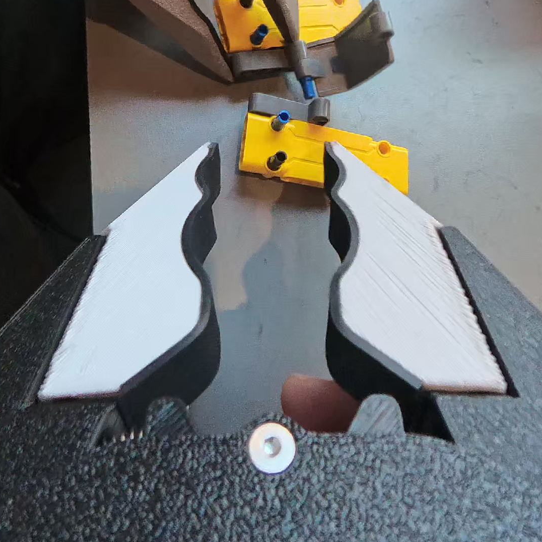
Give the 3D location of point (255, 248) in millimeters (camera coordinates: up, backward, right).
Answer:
(10, -160, -6)

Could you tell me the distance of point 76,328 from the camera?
0.247 ft

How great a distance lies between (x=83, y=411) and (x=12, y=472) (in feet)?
0.033

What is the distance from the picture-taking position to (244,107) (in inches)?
6.53

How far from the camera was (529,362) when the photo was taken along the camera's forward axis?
2.78 inches

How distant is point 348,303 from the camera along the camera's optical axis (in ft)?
0.260

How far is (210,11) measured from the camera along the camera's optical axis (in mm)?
168

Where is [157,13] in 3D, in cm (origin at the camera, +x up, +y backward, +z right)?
(9.3, -13.2, -4.1)

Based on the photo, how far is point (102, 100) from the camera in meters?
0.154

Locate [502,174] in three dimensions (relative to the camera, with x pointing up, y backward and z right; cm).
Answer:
(4.7, -18.7, 11.1)

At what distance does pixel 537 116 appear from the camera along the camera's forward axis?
0.197m

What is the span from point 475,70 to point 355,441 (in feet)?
0.683

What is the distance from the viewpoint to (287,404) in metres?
0.151

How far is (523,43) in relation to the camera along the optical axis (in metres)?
0.203
